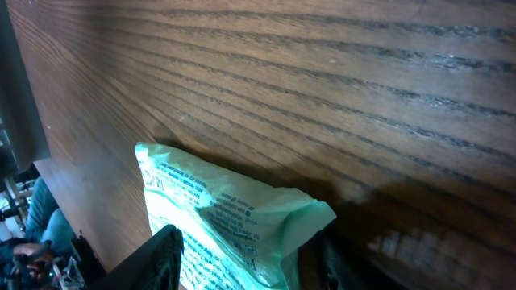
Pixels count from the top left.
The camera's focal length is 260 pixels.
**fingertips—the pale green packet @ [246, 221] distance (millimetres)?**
10 mm

